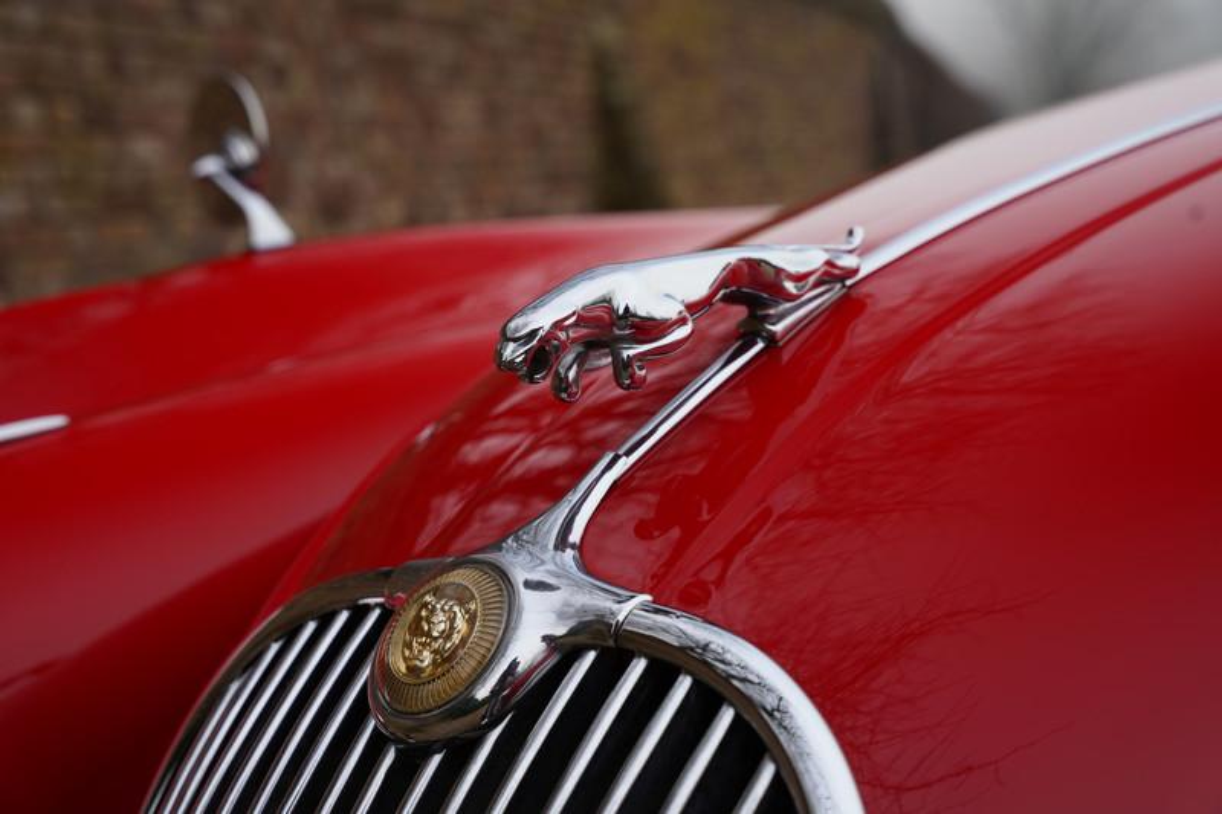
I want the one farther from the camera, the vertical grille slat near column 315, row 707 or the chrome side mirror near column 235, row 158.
I think the chrome side mirror.
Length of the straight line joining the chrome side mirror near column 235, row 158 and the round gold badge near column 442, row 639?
That's roughly 103.2 centimetres.
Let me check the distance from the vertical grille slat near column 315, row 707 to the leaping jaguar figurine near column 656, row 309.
They're about 23.2 centimetres apart.
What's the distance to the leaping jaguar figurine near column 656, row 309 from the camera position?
About 80.2 centimetres from the camera.
